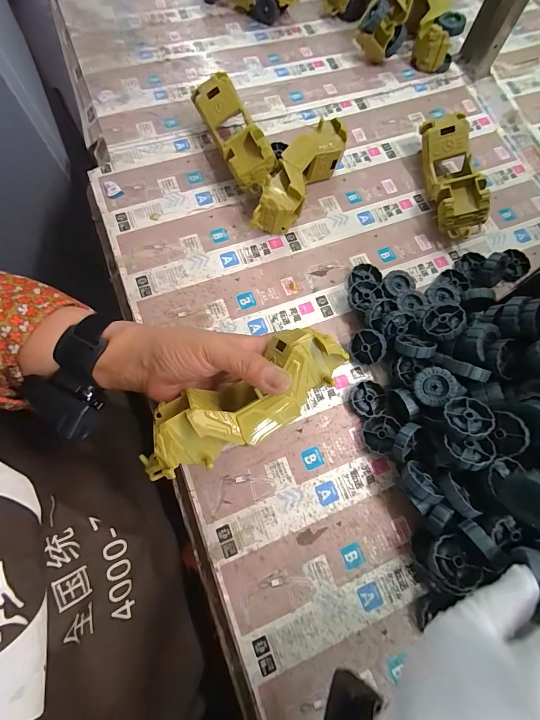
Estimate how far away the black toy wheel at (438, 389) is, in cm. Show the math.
Edge pixels: (412, 387), (463, 387)
True size ≈ 4.9 cm
Size in the image = 463 - 412 = 51 px
Focal length ≈ 330 px
Distance = focal length · true size / size in the image = 330 · 4.9 / 51 = 31.7 cm
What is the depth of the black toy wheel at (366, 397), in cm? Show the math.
Edge pixels: (365, 380), (365, 419)
True size ≈ 4.2 cm
Size in the image = 419 - 380 = 39 px
Distance = focal length · true size / size in the image = 330 · 4.2 / 39 = 35.5 cm
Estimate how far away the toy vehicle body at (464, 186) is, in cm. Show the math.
Edge pixels: (434, 119), (470, 235)
True size ≈ 15.6 cm
Size in the image = √((470 - 434)² + (235 - 119)²) = 121 px
Distance = focal length · true size / size in the image = 330 · 15.6 / 121 = 42.5 cm
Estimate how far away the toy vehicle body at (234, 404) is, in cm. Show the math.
Edge pixels: (144, 468), (340, 345)
True size ≈ 18.1 cm
Size in the image = √((340 - 144)² + (468 - 345)²) = 231 px
Distance = focal length · true size / size in the image = 330 · 18.1 / 231 = 25.9 cm
